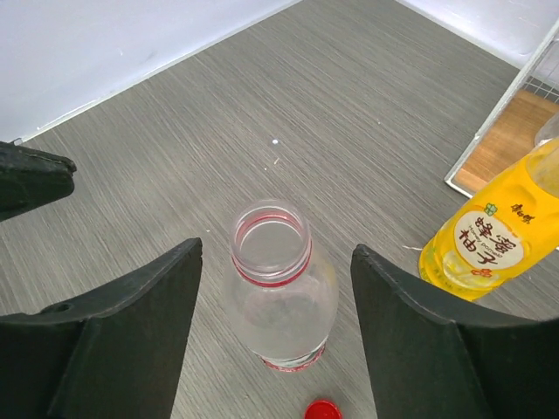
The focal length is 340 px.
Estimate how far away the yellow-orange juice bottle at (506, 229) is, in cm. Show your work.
True size: about 6.0 cm
Edge pixels: (477, 192), (533, 263)
Size in pixels = sqrt((533 - 477)^2 + (263 - 192)^2) = 90 px
Distance = focal length * true size / size in pixels = 340 * 6.0 / 90 = 22.7 cm
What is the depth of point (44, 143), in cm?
44.3
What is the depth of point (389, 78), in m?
0.480
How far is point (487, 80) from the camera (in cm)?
47.2
